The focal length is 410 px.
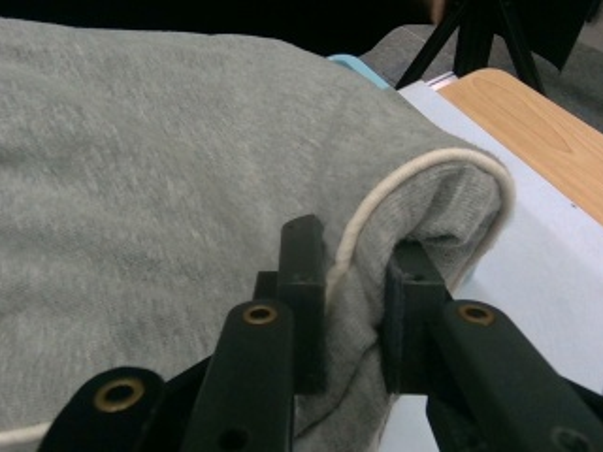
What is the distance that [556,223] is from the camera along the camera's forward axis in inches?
12.31

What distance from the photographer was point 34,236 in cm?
14.0

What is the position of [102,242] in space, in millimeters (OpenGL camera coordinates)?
(-68, -5, -141)

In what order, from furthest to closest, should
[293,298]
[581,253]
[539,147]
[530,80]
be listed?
[530,80] → [539,147] → [581,253] → [293,298]

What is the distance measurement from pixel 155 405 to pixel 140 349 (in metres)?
0.082

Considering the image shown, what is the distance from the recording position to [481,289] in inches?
11.51

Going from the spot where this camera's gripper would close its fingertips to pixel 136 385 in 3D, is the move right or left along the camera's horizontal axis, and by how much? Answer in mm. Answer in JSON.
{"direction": "left", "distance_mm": 33}

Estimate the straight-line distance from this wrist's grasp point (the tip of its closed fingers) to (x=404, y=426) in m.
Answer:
0.189

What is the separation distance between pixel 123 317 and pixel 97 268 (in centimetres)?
2.0

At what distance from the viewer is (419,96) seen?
1.389ft

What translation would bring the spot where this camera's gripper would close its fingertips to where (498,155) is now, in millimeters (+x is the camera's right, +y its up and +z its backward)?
(165, 69, -249)

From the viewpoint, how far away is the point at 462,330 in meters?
0.066

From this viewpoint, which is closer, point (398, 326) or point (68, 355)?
point (398, 326)

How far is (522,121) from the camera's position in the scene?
404mm

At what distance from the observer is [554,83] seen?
51.41 inches

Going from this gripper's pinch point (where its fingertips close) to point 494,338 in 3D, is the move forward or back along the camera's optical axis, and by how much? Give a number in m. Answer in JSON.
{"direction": "back", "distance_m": 0.048}

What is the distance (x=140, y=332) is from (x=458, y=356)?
10.4 cm

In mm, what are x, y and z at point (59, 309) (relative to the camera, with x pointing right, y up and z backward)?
(-81, -28, -136)

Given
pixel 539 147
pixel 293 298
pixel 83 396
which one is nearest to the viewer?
pixel 83 396

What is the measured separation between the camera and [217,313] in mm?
137

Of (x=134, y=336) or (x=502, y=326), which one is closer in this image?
(x=502, y=326)

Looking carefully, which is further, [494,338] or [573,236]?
[573,236]

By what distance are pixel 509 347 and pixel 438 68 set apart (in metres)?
1.539

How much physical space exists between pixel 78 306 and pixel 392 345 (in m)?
0.108

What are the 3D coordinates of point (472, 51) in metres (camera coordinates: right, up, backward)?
(0.535, 0.548, -1.274)

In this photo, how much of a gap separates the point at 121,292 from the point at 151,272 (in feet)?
0.038

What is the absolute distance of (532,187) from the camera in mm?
334
